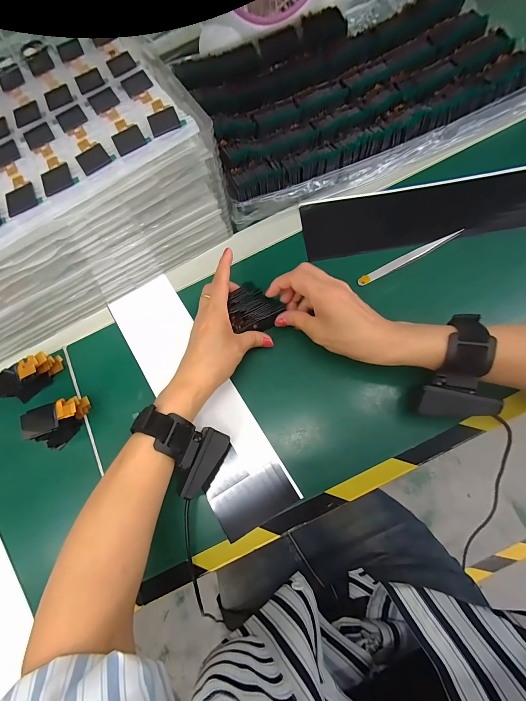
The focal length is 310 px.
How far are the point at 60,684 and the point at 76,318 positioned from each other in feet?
1.14

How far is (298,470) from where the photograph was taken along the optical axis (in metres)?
0.31

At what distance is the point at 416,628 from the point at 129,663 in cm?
21.2

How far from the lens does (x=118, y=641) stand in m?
0.18

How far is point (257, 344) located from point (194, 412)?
106 mm

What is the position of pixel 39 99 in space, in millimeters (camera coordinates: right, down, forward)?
(-247, -272, 332)

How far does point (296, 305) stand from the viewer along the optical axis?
0.36 meters

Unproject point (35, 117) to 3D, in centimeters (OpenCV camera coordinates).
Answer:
(-24.6, -24.9, 32.5)

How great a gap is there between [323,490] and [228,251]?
0.861ft

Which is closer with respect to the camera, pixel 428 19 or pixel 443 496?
pixel 428 19

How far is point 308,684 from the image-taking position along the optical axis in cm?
19.3

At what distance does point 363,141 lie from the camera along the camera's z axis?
1.319 feet

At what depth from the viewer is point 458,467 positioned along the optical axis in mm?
972

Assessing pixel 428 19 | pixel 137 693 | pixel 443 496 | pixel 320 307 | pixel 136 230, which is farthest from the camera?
pixel 443 496

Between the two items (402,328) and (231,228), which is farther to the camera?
(231,228)

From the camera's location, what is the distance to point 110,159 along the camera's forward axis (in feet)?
0.93

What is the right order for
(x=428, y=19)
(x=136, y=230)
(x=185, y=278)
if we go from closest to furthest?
(x=136, y=230) → (x=185, y=278) → (x=428, y=19)

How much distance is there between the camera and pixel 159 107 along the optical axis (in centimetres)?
30.8

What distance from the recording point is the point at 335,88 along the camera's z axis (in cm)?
46.6

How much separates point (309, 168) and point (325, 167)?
0.066 feet

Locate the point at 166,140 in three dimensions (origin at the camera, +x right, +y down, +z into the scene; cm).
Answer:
(-9.2, -19.4, 29.1)

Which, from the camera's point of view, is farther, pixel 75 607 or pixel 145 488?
pixel 145 488

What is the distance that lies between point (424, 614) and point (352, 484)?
0.10 m
